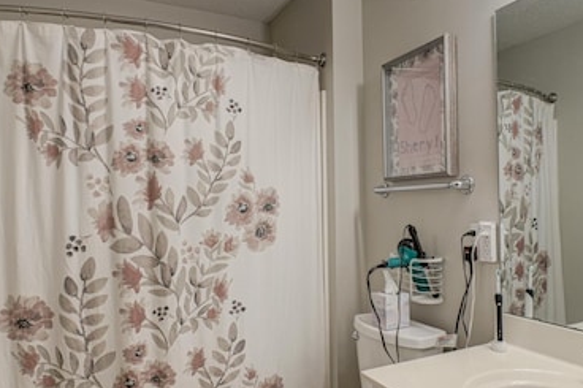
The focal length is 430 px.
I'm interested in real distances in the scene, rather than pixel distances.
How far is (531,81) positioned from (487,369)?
0.89 meters

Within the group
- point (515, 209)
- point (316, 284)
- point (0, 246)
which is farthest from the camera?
point (316, 284)

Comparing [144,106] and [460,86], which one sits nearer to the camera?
[460,86]

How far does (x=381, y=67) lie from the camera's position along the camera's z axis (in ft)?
6.45

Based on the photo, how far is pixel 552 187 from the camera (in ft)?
3.99

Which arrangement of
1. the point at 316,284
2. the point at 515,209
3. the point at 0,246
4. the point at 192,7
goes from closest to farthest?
1. the point at 515,209
2. the point at 0,246
3. the point at 316,284
4. the point at 192,7

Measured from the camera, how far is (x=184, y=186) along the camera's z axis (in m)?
1.88

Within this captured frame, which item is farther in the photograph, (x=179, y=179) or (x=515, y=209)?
(x=179, y=179)

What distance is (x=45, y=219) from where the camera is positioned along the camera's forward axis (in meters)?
1.73

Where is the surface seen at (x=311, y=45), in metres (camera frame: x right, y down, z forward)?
(0.12, -0.79, 2.29)

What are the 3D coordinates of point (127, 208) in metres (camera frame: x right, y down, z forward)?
(-0.65, 0.06, 1.80)

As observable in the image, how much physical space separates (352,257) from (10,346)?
142 centimetres

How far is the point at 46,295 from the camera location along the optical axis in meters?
1.72

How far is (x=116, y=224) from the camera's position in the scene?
1.79m

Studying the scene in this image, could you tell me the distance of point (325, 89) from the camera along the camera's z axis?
7.04 ft

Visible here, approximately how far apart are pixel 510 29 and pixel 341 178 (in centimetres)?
101

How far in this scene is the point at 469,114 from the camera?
58.7 inches

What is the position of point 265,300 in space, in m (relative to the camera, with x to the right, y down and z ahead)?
(-0.11, 0.50, 2.01)

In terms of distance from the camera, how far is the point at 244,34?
280 cm

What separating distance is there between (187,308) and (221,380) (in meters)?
0.36

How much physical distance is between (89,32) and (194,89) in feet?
1.43

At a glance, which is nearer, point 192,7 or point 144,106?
point 144,106

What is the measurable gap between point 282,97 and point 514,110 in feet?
3.61
